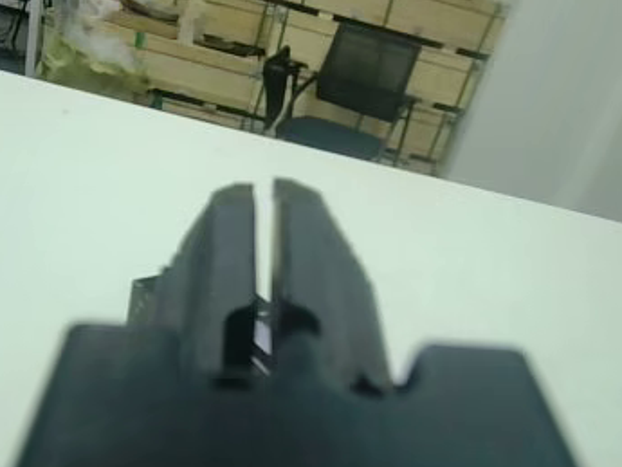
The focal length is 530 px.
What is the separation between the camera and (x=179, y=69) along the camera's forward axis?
270.7cm

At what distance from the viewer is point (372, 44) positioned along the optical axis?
256.4 cm

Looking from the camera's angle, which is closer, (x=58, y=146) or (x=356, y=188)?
(x=58, y=146)

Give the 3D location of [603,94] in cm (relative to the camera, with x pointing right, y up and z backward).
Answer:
(140.4, 67.2, -272.0)

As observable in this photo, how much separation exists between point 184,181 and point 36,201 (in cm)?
13.6

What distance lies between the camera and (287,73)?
2.432m

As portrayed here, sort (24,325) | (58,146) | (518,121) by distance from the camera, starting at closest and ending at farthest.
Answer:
1. (24,325)
2. (58,146)
3. (518,121)

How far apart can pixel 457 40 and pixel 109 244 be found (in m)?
2.901

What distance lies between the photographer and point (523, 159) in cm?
286.4

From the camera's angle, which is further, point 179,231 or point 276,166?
point 276,166

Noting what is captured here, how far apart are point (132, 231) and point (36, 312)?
0.110m

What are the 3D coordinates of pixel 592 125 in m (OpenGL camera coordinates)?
(1.384, 0.536, -2.779)

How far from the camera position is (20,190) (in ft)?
1.149

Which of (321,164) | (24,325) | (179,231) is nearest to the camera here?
(24,325)

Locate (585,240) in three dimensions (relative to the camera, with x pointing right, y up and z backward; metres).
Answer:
(0.305, -0.008, -0.628)

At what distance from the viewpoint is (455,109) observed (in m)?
3.036

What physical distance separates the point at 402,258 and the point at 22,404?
0.306 m

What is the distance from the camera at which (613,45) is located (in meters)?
2.627

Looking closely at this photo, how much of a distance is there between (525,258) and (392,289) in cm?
20.0

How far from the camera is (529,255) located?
523 mm

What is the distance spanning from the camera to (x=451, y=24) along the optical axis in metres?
2.851

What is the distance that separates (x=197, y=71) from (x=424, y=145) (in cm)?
133.1

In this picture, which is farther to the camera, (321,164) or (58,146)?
(321,164)
